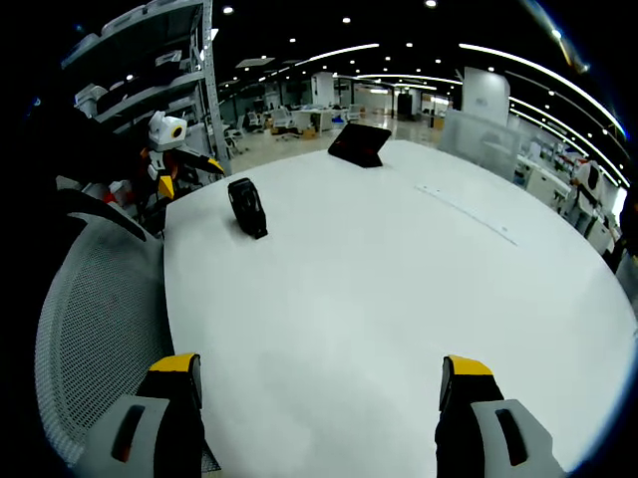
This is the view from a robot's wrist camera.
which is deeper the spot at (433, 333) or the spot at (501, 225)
The spot at (501, 225)
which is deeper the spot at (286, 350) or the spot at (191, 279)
The spot at (191, 279)
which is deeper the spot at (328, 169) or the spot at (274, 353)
The spot at (328, 169)
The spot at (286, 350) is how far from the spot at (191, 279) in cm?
About 19.1 cm
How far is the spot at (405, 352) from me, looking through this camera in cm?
About 18.8 cm
